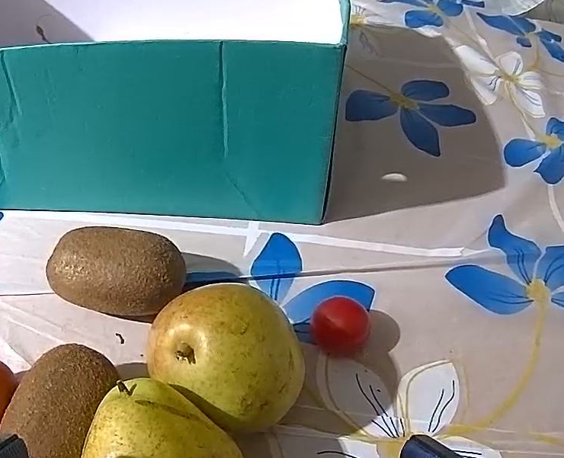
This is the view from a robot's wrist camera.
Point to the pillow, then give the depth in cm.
This photo doesn't show any pillow.
